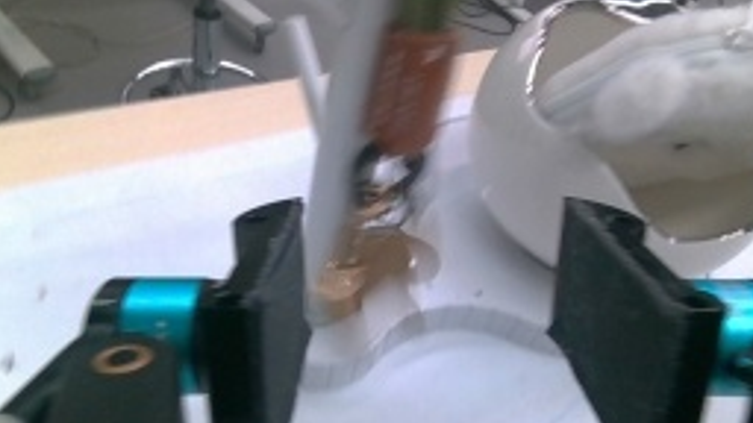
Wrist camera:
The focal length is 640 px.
Q1. distance camera the orange-brown tag at (416, 51)
Give it in centimetres. Round it.
A1. about 16cm

Q2. The orange-brown tag at (416, 51) width in centimetres? Round it.
A2. about 2cm

Q3. Give me the longest visible dimension of the orange-brown tag at (416, 51). Give it in centimetres. Round it.
A3. about 3cm

